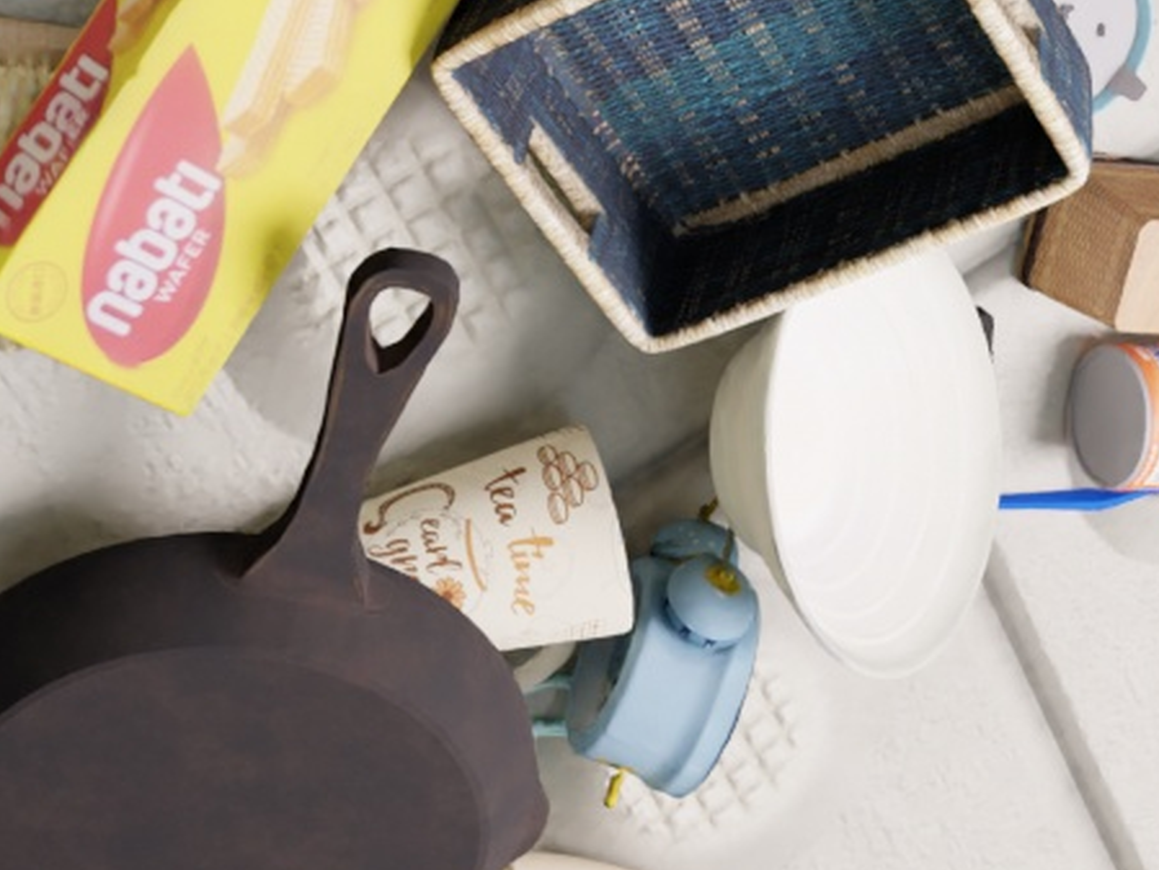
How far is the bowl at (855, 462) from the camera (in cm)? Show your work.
Edge pixels: (890, 266), (887, 675)
Real span ≈ 15.8 cm
Apparent span = √((890 - 887)² + (675 - 266)²) = 409 px
Focal length ≈ 2370 px
Depth = focal length × real span / apparent span = 2370 × 15.8 / 409 = 91.6 cm
